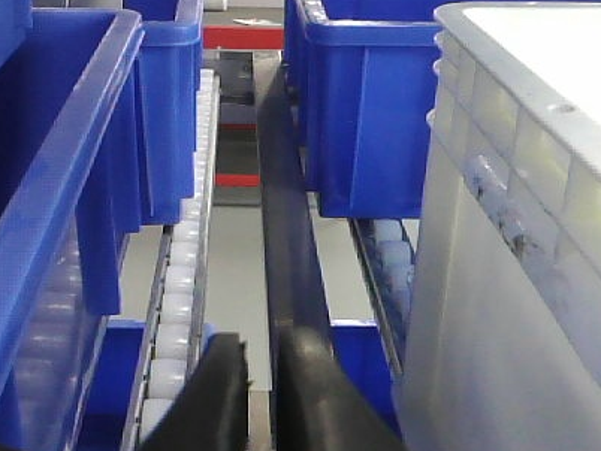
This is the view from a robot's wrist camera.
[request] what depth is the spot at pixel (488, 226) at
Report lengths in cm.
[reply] It's 28.5 cm away.
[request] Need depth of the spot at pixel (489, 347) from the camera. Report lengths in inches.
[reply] Estimated at 11.5 in.
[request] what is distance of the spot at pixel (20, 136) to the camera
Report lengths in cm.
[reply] Roughly 52.9 cm from the viewpoint.
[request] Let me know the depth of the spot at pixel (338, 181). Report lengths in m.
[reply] It's about 0.633 m away.
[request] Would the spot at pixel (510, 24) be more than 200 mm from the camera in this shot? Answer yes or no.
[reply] Yes.
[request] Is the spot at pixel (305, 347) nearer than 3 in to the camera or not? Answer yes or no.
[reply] No.
